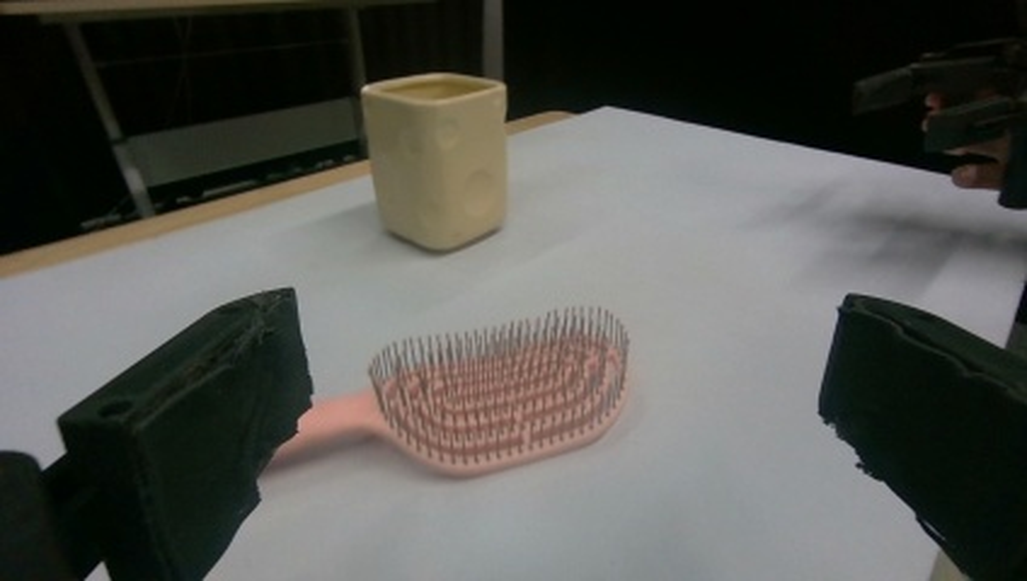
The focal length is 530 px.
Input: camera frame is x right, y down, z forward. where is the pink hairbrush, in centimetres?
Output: (-1.0, 5.0, 24.8)
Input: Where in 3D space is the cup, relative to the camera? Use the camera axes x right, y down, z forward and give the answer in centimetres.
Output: (-4.8, -11.2, 33.0)
